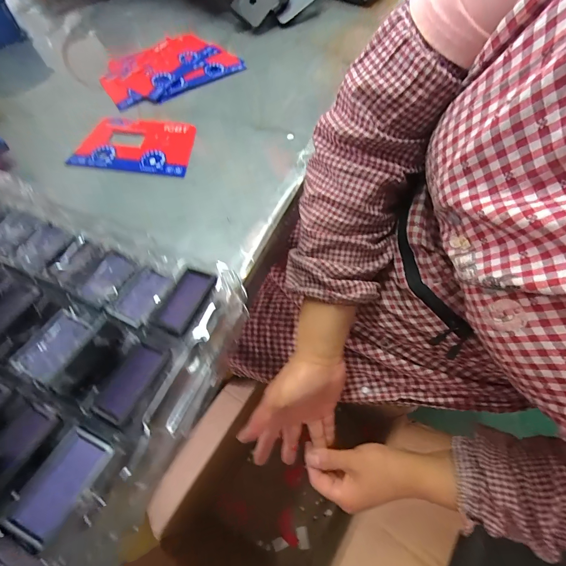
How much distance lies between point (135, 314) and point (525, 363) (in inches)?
10.04

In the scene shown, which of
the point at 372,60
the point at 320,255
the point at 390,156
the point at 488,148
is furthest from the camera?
the point at 320,255

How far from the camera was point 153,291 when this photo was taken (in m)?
0.217

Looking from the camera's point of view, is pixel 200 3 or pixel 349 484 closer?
pixel 349 484

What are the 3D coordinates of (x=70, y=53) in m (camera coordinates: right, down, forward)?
(-0.393, -0.424, 0.558)

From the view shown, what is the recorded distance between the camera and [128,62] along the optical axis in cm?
43.6

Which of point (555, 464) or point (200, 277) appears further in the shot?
point (555, 464)

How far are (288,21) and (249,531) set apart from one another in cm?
110.5

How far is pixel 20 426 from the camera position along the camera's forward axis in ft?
0.519

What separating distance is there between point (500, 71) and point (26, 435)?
32.7 cm

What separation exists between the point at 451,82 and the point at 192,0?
56.1 centimetres

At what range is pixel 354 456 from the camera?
1.135 feet

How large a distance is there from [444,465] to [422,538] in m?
0.215

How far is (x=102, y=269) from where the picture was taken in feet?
0.732

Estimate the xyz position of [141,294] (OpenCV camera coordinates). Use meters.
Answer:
(-0.100, 0.008, 0.214)

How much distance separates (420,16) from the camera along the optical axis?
20.9cm

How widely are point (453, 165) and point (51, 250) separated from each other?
0.297 m

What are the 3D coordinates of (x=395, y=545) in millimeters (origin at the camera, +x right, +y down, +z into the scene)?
(165, 387, 446)

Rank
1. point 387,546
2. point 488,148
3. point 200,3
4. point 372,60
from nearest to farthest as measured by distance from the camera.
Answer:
1. point 488,148
2. point 372,60
3. point 387,546
4. point 200,3

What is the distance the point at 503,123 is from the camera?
170 mm

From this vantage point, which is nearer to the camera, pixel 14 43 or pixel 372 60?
pixel 372 60

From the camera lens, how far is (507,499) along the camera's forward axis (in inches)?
10.81

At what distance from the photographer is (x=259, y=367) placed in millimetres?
454
